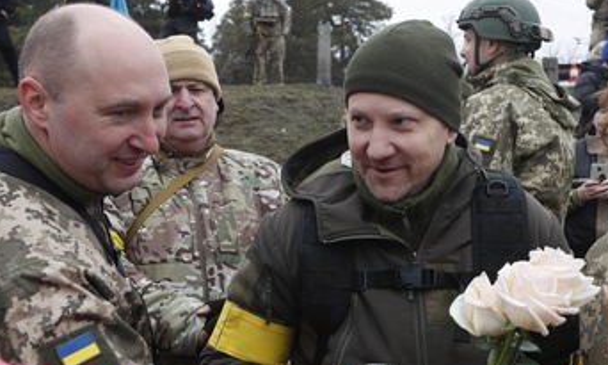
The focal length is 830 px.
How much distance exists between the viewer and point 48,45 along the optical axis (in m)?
2.55

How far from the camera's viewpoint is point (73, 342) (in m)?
2.06

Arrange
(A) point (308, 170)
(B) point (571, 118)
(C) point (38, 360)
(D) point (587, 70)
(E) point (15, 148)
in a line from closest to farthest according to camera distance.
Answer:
(C) point (38, 360)
(E) point (15, 148)
(A) point (308, 170)
(B) point (571, 118)
(D) point (587, 70)

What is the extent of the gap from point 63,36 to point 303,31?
39.9 metres

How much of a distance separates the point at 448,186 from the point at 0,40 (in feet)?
49.4

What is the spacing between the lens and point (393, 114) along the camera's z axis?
275cm

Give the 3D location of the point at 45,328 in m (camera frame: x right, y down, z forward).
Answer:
(-0.61, 0.35, 2.06)

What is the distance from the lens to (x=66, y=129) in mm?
2498

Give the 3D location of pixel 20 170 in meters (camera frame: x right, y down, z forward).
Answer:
(-0.78, -0.03, 2.43)

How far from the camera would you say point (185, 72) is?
4.06 meters

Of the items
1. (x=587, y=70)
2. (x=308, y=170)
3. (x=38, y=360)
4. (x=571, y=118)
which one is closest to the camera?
(x=38, y=360)

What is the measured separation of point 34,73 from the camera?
255 cm

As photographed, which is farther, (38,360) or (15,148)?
(15,148)

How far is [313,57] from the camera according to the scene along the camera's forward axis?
40.7m

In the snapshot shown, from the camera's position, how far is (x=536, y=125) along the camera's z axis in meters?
5.34

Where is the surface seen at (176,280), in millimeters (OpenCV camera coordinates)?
(-565, 440, 3808)

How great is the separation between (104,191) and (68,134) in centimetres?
21

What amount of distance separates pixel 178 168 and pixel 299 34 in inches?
1507

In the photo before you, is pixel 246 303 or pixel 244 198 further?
pixel 244 198

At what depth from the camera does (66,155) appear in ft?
8.23

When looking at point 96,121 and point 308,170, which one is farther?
point 308,170

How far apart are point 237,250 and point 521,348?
206cm

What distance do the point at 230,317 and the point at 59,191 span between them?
0.70 metres
